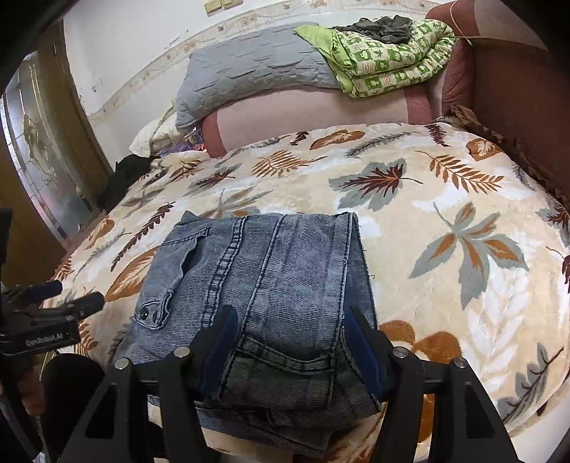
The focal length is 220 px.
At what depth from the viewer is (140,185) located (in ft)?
2.322

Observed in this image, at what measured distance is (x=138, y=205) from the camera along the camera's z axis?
521 mm

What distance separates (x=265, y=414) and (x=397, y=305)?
13.6cm

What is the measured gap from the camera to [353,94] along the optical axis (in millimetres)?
470

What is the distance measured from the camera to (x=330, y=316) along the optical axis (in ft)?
0.480

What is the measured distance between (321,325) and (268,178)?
0.335 meters

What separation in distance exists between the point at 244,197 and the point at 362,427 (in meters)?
0.378

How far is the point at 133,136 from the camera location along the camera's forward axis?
0.924m

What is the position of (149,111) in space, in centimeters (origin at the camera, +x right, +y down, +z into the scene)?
(-75.1, -75.4, 82.0)

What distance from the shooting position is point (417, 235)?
214 mm

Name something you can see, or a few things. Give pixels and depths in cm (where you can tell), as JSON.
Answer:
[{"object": "grey pillow", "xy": [257, 71], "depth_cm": 49.8}, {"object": "pink bolster", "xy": [314, 118], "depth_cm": 57.8}, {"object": "green quilt", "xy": [385, 57]}]

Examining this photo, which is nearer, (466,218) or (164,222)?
(466,218)

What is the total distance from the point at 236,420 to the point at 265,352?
0.059 metres

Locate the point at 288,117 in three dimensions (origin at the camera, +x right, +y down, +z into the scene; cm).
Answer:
(-0.1, -41.9, 59.3)

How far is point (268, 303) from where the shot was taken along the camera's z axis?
0.515 feet

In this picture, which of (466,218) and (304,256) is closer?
(304,256)

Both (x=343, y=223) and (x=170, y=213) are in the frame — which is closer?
(x=343, y=223)

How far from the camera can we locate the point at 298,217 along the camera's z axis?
200 mm
